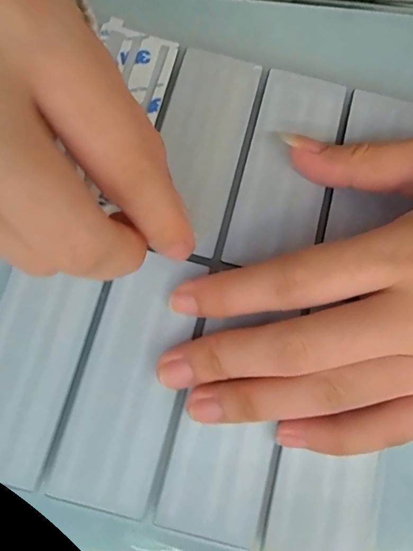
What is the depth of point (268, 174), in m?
0.170
